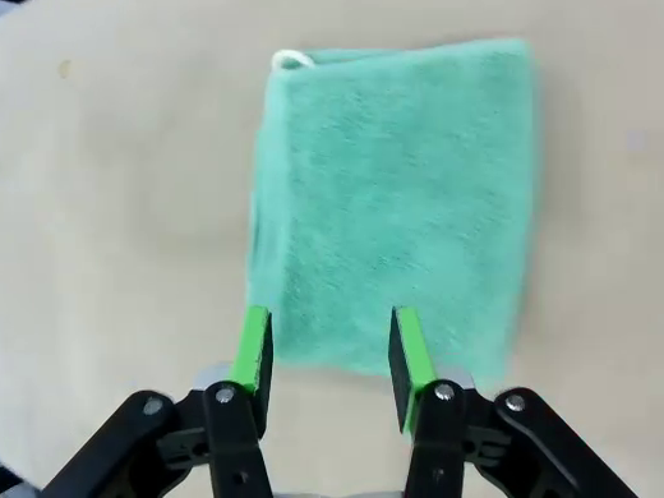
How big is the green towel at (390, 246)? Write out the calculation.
True size ≈ 19.7 cm
Opposite edges: (383, 374), (401, 52)
Size in pixels = √((401 - 383)² + (374 - 52)²) = 323 px
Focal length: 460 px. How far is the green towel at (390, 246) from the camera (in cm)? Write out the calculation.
Depth = focal length · true size / size in pixels = 460 · 19.7 / 323 = 28.1 cm
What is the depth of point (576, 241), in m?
0.24
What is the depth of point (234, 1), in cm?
31.8
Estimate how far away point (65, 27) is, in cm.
38.8
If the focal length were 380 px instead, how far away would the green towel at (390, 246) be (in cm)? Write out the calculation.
Depth = focal length · true size / size in pixels = 380 · 19.7 / 323 = 23.2 cm
